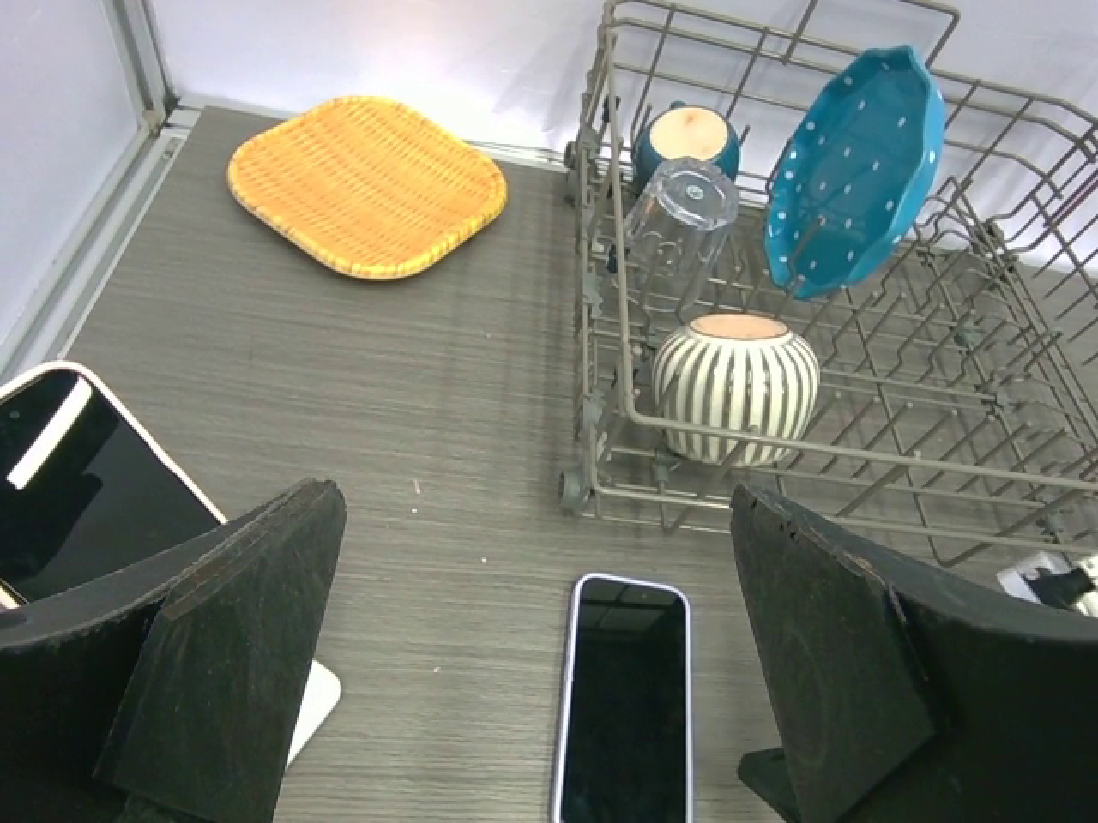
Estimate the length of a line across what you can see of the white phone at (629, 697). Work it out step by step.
Physical size ~ 7.6 cm
Edge pixels: (563, 697), (690, 697)
Size in the image = 690 - 563 = 127 px
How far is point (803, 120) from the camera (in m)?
0.591
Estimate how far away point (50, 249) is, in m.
0.529
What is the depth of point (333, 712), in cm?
36.0
